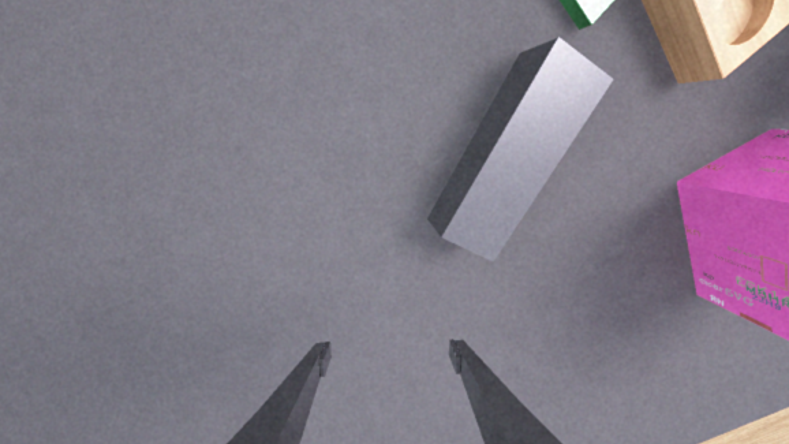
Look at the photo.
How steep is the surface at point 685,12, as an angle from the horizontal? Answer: 90°
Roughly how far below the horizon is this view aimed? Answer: 71°
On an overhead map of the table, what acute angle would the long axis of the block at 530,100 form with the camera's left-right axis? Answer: 62°
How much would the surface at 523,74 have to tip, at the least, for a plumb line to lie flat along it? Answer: 0°
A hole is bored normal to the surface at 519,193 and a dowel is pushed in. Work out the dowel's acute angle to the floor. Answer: 90°
